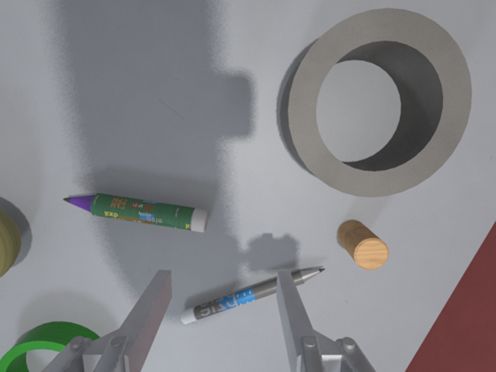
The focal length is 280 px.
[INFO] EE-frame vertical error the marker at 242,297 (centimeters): 5 down
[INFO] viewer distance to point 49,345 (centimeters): 23
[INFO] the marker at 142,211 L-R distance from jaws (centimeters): 7 left
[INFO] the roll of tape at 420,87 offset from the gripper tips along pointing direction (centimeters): 4
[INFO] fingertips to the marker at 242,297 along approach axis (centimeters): 6
